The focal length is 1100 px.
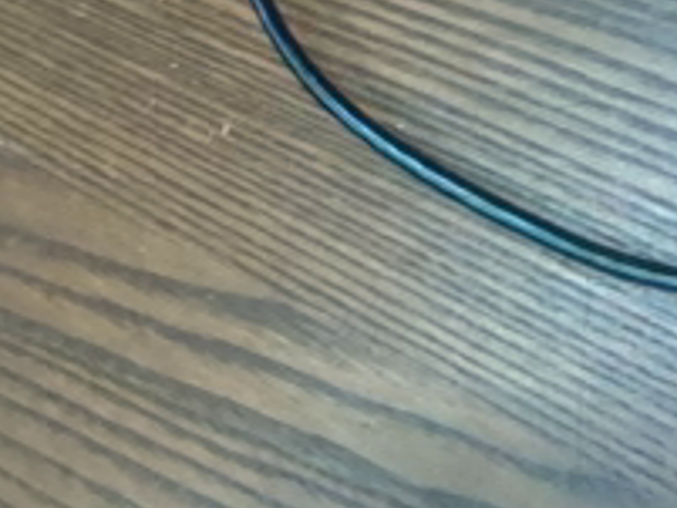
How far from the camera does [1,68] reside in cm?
28.4

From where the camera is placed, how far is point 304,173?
248 mm

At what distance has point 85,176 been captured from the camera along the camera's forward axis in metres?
0.271

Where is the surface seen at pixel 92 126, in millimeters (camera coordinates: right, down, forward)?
(-62, -32, 271)

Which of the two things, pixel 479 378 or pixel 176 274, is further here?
pixel 176 274

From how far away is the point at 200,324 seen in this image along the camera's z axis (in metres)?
0.257

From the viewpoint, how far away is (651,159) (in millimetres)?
221

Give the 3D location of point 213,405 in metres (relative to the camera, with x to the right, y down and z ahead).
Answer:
(-0.029, 0.034, 0.255)

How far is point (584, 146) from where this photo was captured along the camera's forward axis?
0.225m

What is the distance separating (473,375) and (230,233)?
63 millimetres

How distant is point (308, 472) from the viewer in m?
0.246

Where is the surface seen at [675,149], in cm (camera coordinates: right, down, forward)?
(6.2, -2.0, 21.9)

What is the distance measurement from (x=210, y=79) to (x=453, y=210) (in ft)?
0.219

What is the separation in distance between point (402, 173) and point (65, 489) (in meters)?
0.114

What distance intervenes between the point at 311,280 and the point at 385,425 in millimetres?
34

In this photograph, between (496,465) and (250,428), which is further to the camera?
(250,428)

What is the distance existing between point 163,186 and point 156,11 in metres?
0.044

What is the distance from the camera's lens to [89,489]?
0.267 meters

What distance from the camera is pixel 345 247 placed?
244mm

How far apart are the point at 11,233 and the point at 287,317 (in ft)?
0.270
